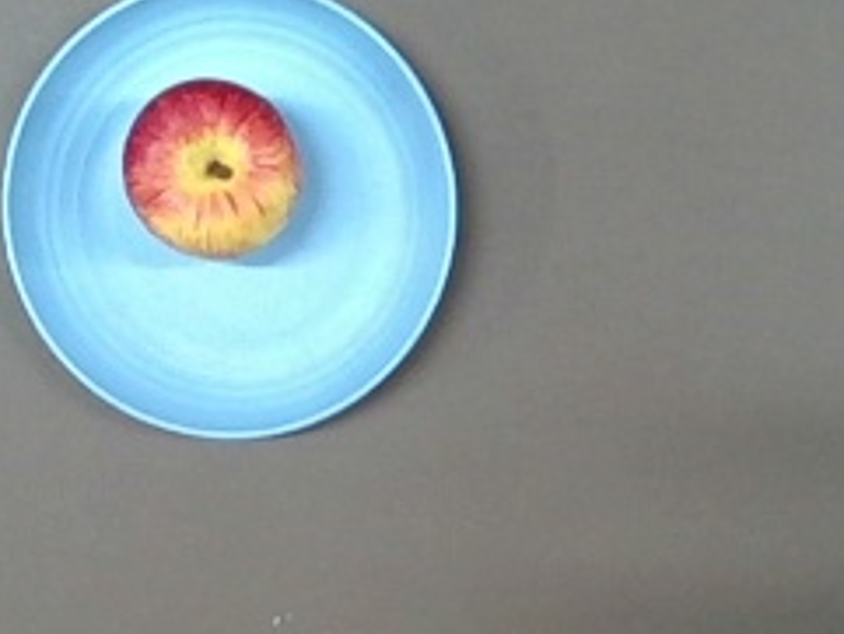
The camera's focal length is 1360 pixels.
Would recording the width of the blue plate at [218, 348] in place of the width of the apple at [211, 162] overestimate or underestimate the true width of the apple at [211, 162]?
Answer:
overestimate
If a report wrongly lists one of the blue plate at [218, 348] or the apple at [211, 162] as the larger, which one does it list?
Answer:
the apple
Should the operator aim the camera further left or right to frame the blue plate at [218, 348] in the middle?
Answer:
left
